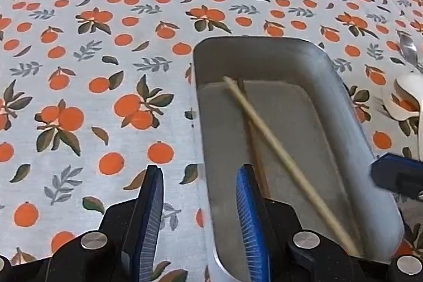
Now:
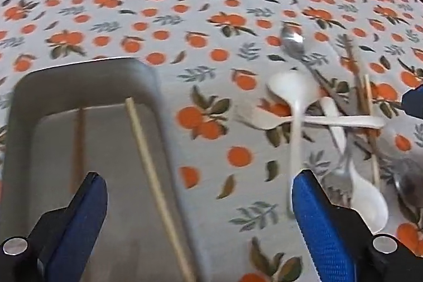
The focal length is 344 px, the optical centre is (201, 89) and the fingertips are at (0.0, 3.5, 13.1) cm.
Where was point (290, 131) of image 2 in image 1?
[418, 124]
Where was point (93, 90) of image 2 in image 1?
[255, 64]
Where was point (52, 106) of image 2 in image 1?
[212, 76]
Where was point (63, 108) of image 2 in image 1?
[222, 78]
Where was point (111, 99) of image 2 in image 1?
[268, 76]
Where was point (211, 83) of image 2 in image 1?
[350, 75]
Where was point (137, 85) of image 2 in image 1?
[300, 66]
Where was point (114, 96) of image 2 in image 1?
[272, 73]
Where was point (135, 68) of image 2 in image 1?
[304, 50]
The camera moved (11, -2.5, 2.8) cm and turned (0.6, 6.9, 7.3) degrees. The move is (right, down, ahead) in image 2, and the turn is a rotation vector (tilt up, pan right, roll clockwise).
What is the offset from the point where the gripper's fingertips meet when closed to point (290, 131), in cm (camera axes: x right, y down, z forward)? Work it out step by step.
Match in image 1: (418, 124)
Lens distortion: too large to triangulate
Depth by eye ≈ 30.9 cm
Right of the camera ≈ 8.3 cm
Down from the camera ≈ 3.8 cm
From the fingertips = (right, down, depth) - fingertips = (8.3, 3.8, 30.9) - (0.0, 3.5, 13.1) = (8.3, 0.3, 17.8) cm
Between the fingers? no
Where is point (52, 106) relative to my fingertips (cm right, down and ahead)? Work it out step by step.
Match in image 1: (212, 76)
Lens distortion: too large to triangulate
Depth by eye ≈ 29.7 cm
Right of the camera ≈ -13.7 cm
Down from the camera ≈ 1.6 cm
From the fingertips = (right, down, depth) - fingertips = (-13.7, 1.6, 29.7) - (0.0, 3.5, 13.1) = (-13.7, -1.9, 16.6) cm
Between the fingers? no
